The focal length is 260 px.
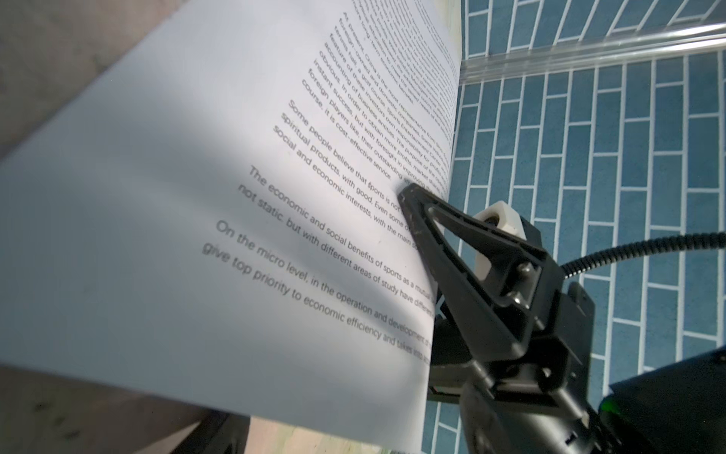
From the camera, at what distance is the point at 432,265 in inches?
4.81

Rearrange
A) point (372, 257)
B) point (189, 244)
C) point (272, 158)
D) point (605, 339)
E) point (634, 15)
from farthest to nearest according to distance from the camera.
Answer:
point (634, 15), point (605, 339), point (372, 257), point (272, 158), point (189, 244)

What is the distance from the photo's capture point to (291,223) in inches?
3.44

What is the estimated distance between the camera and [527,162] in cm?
55.6

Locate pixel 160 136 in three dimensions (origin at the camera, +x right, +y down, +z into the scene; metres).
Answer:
(-0.050, -0.021, 0.063)

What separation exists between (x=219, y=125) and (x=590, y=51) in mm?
740

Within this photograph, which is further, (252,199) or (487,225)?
(487,225)

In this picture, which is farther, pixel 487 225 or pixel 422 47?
pixel 422 47

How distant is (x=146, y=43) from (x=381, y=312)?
4.20 inches

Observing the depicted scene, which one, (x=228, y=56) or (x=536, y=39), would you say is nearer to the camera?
(x=228, y=56)

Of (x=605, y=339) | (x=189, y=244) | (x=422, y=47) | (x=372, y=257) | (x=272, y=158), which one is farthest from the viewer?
(x=605, y=339)

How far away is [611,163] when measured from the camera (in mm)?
502

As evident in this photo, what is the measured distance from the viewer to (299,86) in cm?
9.9

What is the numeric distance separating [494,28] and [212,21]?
25.82 inches

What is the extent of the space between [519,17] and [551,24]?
6.3cm

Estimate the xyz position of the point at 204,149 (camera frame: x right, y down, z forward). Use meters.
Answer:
(-0.043, -0.020, 0.069)

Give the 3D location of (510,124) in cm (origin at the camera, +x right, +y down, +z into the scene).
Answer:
(32.5, -20.8, 58.9)

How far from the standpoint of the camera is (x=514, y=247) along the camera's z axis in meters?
0.13

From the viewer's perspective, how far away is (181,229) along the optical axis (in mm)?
62

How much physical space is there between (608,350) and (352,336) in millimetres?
565

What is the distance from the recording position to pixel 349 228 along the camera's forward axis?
10.8 cm

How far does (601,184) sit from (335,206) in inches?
23.94

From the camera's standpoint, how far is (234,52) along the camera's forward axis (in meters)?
0.08
